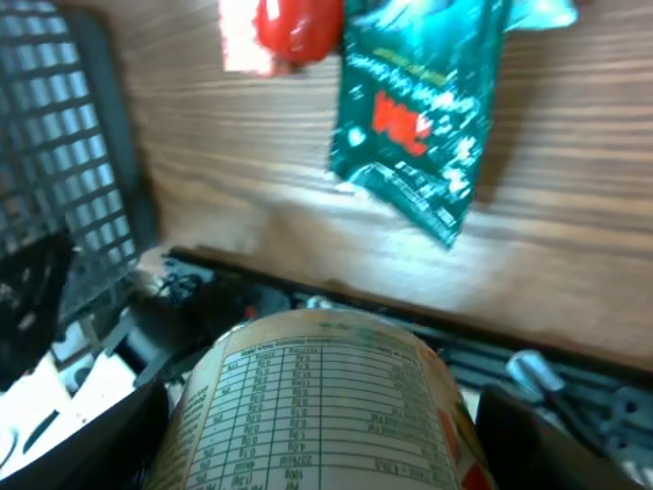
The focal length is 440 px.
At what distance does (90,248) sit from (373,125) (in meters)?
0.408

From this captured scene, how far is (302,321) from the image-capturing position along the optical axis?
90mm

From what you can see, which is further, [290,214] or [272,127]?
[290,214]

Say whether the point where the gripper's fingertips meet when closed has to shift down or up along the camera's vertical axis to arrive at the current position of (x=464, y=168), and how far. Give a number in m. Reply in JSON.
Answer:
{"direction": "up", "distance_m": 0.085}

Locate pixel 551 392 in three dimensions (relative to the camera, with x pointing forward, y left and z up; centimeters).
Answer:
(33.5, -17.1, -11.2)

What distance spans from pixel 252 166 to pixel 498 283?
10.46 inches

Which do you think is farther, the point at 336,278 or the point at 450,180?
the point at 336,278

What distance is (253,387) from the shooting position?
0.077m

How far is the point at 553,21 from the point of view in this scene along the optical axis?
0.797ft

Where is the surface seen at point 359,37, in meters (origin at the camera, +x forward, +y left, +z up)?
(0.306, -0.023, 0.145)

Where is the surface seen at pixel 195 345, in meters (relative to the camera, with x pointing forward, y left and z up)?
(0.433, 0.129, -0.098)

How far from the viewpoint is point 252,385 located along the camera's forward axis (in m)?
0.077

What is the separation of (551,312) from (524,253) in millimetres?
52

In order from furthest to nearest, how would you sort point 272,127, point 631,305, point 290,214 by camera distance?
point 290,214
point 272,127
point 631,305

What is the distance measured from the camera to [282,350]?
8.3 centimetres

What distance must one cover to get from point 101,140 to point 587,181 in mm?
517

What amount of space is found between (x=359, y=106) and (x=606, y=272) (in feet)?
0.695

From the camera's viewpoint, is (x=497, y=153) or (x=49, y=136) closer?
(x=497, y=153)

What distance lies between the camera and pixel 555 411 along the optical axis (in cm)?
33.7

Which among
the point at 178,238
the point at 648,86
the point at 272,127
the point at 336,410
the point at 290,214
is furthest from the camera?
the point at 178,238

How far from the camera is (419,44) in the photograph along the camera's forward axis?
27.2 centimetres

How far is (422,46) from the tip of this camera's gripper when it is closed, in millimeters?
244

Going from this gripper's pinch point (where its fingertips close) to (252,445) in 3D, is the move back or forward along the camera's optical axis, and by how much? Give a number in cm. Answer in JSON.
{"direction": "back", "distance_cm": 2.8}

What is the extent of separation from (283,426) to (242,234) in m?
0.463

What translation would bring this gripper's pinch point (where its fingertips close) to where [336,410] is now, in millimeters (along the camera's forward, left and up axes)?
(-24, -3, 8)

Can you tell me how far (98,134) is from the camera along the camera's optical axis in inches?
20.86

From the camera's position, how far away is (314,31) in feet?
1.002
